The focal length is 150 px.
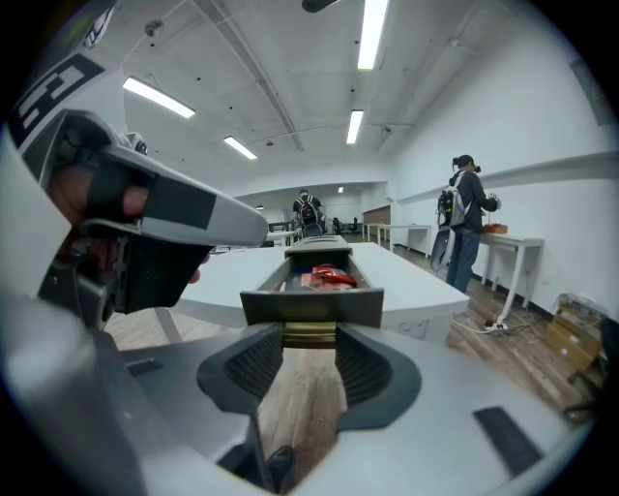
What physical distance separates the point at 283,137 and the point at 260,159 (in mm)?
1244

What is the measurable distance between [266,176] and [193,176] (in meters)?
3.171

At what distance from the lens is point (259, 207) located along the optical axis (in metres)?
5.546

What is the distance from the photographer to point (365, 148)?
3.745m

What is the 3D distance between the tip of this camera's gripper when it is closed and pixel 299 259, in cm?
10.3

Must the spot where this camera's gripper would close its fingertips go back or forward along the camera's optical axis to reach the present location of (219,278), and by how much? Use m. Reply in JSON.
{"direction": "forward", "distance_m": 0.224}

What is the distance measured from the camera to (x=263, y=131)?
9.972 ft

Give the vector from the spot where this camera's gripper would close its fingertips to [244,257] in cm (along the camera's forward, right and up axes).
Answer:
(48.3, -27.9, 3.3)

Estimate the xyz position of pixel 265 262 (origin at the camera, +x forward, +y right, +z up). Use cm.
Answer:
(47.9, -15.4, -3.2)

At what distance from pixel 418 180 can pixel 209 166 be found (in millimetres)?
6461

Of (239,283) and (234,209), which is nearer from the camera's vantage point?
(234,209)

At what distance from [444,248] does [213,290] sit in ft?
5.637

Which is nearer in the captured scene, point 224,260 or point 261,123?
point 224,260

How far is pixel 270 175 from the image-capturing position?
4.342 metres

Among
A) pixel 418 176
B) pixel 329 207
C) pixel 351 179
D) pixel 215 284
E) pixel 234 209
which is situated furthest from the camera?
pixel 329 207

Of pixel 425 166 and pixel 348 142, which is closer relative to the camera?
pixel 425 166

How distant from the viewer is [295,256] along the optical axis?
0.199 m

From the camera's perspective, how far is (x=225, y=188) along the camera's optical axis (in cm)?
458.0

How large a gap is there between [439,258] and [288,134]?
3.505 metres

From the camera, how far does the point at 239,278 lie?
0.326 m

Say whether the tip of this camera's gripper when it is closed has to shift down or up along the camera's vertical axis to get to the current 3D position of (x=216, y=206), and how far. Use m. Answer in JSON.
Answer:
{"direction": "up", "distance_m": 0.075}

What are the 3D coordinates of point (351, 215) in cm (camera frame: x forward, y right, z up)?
(604.0, 172.1, 158.6)

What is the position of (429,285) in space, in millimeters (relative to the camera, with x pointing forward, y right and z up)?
(211, 206, -57)

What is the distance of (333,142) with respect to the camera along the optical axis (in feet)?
11.963

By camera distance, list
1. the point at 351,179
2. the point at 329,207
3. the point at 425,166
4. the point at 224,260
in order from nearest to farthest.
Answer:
the point at 224,260
the point at 425,166
the point at 351,179
the point at 329,207

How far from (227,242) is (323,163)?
484.0 cm

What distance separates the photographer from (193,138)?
2.573 m
